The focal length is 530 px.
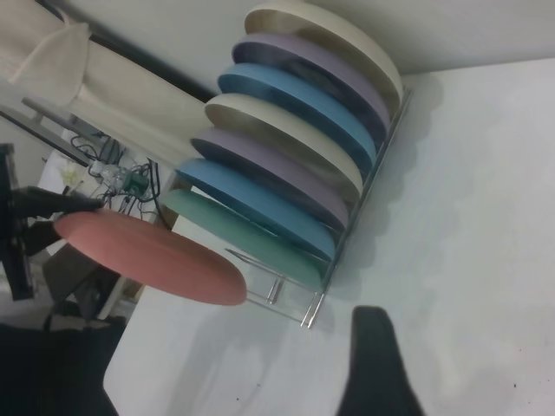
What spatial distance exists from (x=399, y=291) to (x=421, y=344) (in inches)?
2.39

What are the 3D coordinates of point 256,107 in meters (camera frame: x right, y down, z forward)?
(-0.015, -0.096, 0.478)

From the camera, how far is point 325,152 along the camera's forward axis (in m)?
0.488

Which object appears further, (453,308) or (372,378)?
(453,308)

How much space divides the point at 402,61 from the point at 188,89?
1.774ft

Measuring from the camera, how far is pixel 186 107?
39.62 inches

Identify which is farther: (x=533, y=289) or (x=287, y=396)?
(x=287, y=396)

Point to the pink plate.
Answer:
(147, 255)

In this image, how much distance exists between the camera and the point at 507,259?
1.450ft

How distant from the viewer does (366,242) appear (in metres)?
0.584

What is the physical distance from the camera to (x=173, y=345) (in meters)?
0.824

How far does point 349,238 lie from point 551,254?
0.230 metres

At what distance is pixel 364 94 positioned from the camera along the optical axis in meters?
0.507

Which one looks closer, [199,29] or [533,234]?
[533,234]

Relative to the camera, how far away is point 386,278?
537 millimetres

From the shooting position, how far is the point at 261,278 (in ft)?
2.343

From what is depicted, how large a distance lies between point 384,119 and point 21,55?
690mm

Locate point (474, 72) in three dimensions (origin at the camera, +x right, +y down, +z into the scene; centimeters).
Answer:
(21.5, -14.9, 56.6)
